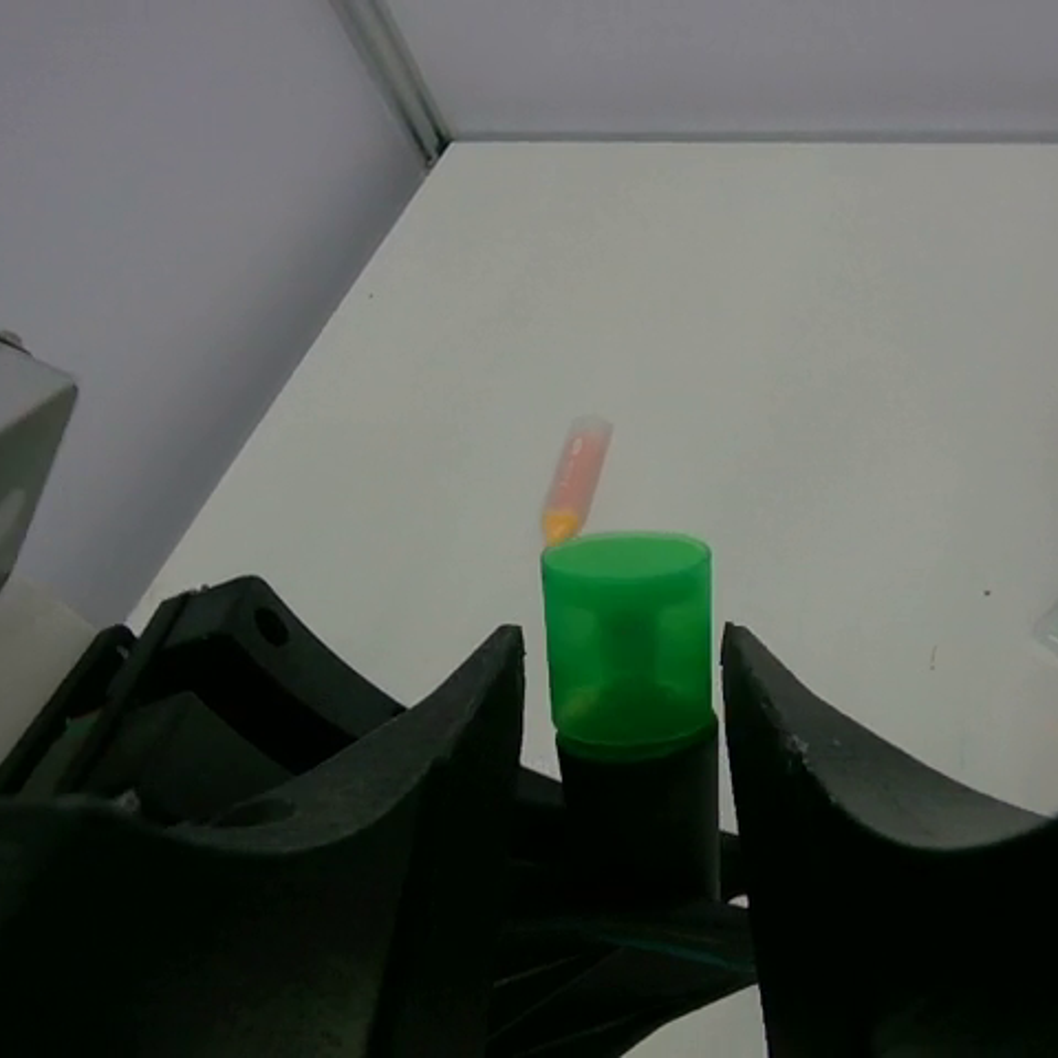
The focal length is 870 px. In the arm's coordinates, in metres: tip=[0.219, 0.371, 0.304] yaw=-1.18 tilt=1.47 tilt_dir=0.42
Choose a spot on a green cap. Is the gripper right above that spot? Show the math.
Green cap: pixel (627, 596)
Where the gripper would land: (619, 652)
Offset right in the picture: about 0.007 m
Offset up in the picture: about -0.001 m
Picture right, in the arm's axes = (cos(yaw), sin(yaw)) = (cos(-1.18), sin(-1.18)) = (0.381, -0.925)
Picture up, in the arm's axes = (-sin(yaw), cos(yaw)) = (0.925, 0.381)
Move = offset right * picture right + offset up * picture up = 0.007 * (0.381, -0.925) + (-0.001) * (0.925, 0.381) = (0.002, -0.007) m
Target = tip + move = (0.219, 0.371) + (0.002, -0.007) = (0.221, 0.364) m
Length of the move = sqrt(0.002^2 + (-0.007)^2) = 0.007 m
Lined up (within 0.02 m)? 0.007 < 0.02, so yes
